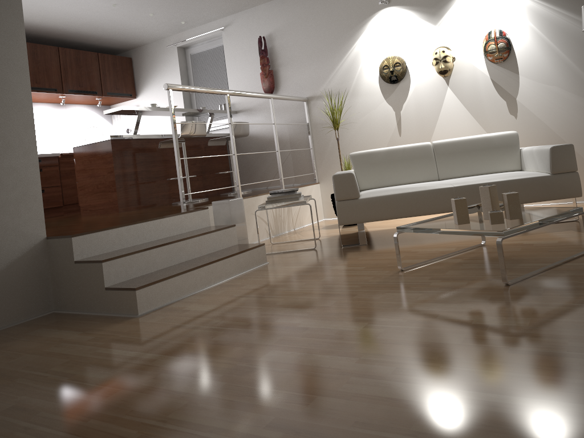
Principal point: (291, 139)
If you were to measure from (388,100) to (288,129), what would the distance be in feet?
4.45

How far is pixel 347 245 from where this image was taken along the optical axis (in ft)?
13.0

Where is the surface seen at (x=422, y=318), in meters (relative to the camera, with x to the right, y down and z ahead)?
(0.53, 0.72, 2.01)

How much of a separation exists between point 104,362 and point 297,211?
3.62m

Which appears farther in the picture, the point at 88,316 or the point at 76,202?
the point at 76,202

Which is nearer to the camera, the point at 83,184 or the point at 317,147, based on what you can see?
the point at 83,184

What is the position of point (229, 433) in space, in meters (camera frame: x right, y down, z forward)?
(-0.16, 0.78, 1.32)

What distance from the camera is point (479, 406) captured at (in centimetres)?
129

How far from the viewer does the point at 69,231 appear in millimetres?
3277

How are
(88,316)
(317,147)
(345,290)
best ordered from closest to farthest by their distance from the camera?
(345,290)
(88,316)
(317,147)

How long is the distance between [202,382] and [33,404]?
1.88 feet

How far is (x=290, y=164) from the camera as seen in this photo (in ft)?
20.5

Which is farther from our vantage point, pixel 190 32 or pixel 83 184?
pixel 190 32

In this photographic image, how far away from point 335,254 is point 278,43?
3380 mm

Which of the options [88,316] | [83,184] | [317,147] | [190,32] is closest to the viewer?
[88,316]

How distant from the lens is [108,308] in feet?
9.07

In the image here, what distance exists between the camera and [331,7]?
5897mm

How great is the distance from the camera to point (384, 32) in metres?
5.56

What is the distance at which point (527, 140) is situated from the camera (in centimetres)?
483

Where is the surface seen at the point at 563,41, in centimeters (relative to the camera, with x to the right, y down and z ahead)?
(253, -90, 465)

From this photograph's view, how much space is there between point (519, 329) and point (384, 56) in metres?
4.14

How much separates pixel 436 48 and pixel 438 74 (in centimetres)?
28

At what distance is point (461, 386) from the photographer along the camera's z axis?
141cm
